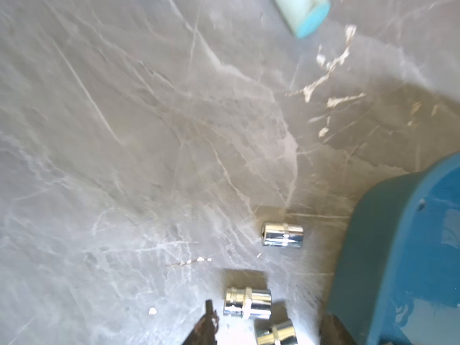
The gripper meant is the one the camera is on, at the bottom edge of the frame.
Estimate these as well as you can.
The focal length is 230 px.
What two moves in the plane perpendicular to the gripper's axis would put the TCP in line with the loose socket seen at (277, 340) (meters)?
0.008 to the right; 0.053 down

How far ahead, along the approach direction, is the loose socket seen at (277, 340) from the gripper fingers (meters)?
0.029

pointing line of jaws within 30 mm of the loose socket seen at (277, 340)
no

